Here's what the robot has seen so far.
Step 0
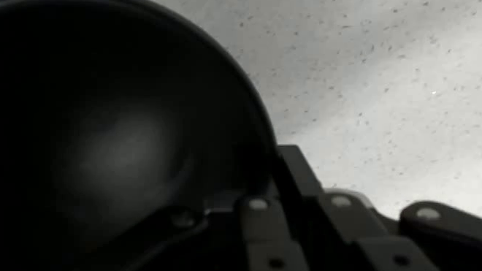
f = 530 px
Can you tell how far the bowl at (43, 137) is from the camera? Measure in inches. roughly 7 inches
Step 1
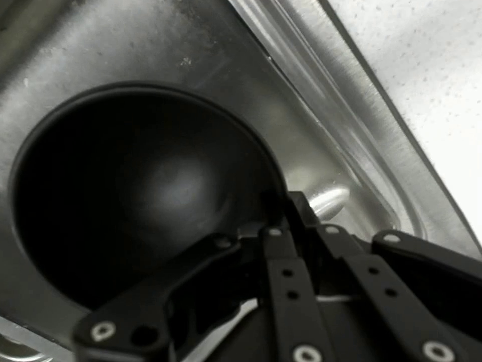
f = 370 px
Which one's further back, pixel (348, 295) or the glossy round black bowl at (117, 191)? the glossy round black bowl at (117, 191)
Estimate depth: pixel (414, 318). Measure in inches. roughly 3 inches
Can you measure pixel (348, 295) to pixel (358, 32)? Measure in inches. roughly 9 inches
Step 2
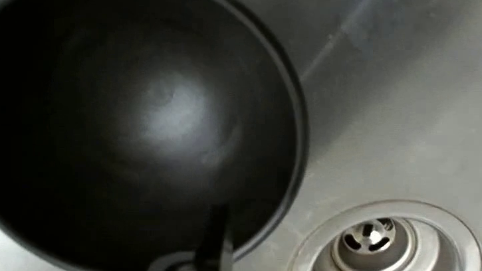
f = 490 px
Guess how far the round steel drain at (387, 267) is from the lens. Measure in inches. roughly 12 inches
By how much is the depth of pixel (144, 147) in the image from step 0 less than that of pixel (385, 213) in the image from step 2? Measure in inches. 2 inches
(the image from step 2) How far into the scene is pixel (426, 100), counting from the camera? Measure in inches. roughly 9 inches
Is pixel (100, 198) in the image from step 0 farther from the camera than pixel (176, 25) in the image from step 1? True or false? false
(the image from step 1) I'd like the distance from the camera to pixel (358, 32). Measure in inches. roughly 11 inches
